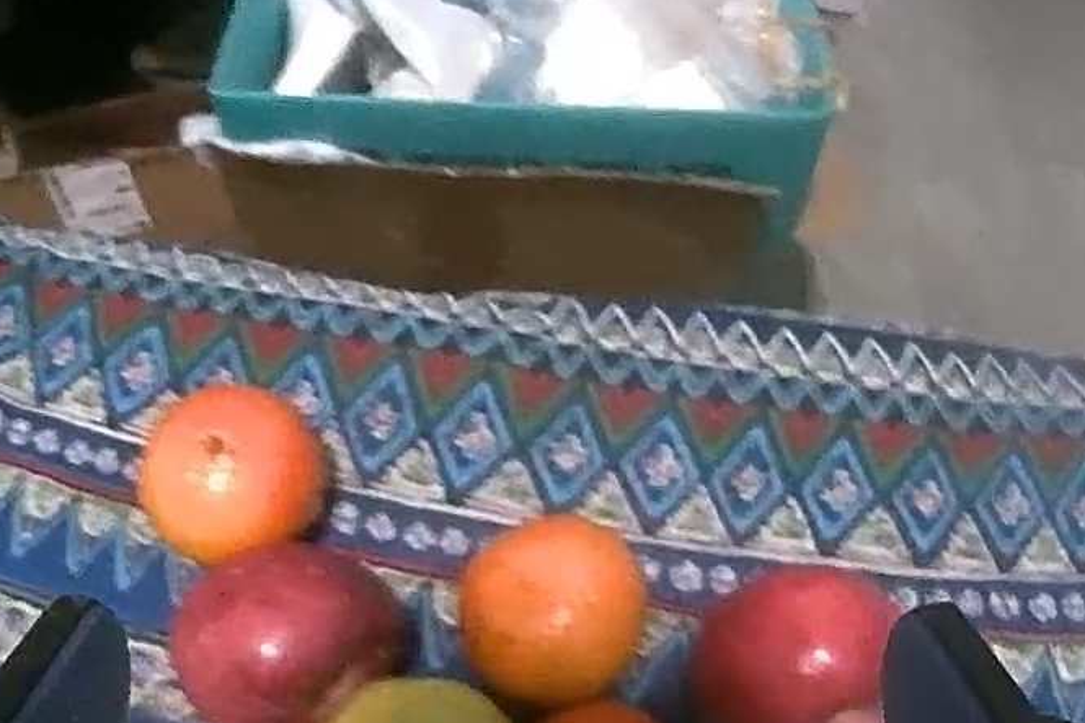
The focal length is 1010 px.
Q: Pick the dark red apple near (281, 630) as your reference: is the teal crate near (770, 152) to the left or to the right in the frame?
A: Right.
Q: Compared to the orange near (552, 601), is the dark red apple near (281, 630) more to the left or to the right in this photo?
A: Left.
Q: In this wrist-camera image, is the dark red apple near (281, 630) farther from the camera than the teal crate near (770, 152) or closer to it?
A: Closer.
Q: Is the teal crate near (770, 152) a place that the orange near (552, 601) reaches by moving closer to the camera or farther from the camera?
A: Farther.
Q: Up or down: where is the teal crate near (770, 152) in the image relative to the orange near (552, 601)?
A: Up.
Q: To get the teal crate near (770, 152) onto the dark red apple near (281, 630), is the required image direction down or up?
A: Down.
